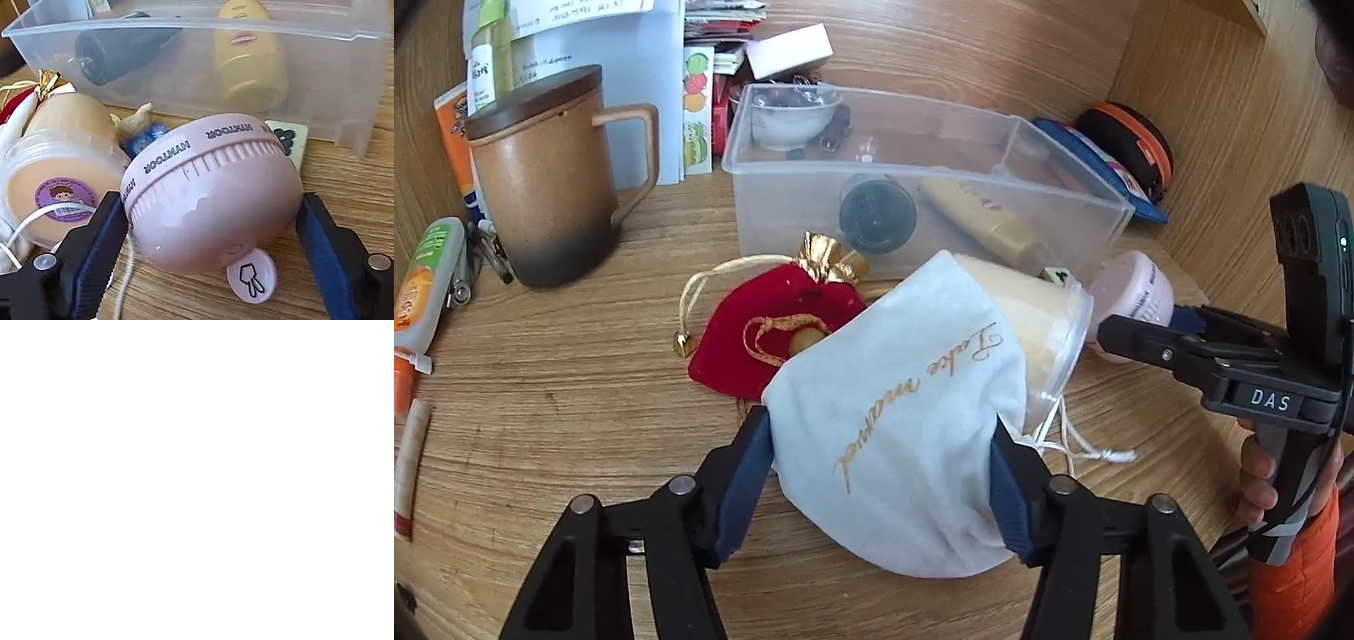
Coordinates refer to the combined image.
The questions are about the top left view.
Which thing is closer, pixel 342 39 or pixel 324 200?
pixel 342 39

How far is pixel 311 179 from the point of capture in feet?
0.513

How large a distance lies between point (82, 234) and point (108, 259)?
1.1 centimetres

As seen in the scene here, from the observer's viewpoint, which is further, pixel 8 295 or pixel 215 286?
pixel 215 286

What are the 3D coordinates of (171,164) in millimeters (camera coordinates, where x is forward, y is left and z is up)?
(94, 8, -1)

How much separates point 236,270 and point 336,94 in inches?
3.42

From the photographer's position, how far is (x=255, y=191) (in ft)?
0.299

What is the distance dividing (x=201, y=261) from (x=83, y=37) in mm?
142

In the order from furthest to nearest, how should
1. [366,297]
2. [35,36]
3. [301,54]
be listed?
[35,36] → [301,54] → [366,297]

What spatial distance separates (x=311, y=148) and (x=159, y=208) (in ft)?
0.350

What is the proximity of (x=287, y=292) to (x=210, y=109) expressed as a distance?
0.109 metres

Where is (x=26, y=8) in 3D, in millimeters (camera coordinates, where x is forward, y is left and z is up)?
(257, 171, 143)

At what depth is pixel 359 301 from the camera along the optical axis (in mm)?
65

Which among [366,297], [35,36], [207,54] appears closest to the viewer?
[366,297]

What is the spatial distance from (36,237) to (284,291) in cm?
11.7

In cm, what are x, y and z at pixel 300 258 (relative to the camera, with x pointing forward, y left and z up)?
(13.5, -4.6, -4.6)

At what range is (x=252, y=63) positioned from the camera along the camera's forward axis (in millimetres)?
137

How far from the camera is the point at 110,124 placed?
165mm

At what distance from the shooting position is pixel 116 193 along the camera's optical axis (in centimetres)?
11.3

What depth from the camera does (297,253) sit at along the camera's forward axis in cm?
13.6

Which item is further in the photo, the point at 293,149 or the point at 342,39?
the point at 293,149

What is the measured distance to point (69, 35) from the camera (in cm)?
17.2

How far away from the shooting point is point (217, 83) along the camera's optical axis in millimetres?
160
